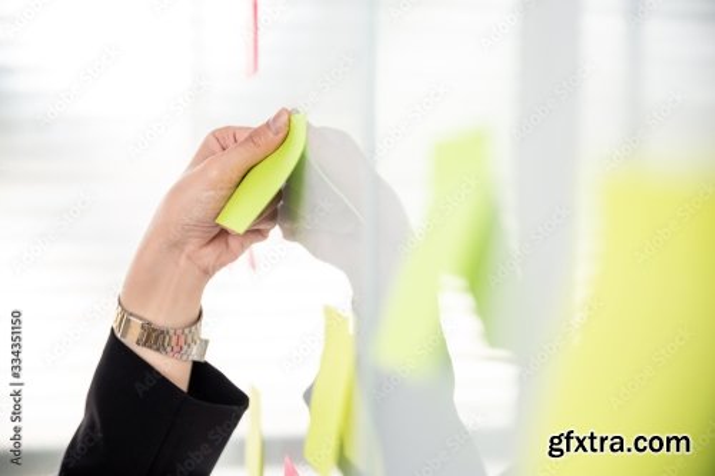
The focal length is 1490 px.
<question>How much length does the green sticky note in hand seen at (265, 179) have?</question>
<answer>Approx. 7.8 cm.</answer>
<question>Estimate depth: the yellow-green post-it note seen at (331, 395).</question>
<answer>Approx. 86.6 cm.</answer>
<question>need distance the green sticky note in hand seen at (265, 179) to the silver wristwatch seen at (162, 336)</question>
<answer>Approx. 14.0 cm.</answer>
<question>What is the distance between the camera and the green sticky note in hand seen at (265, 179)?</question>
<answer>Approx. 87.0 cm.</answer>
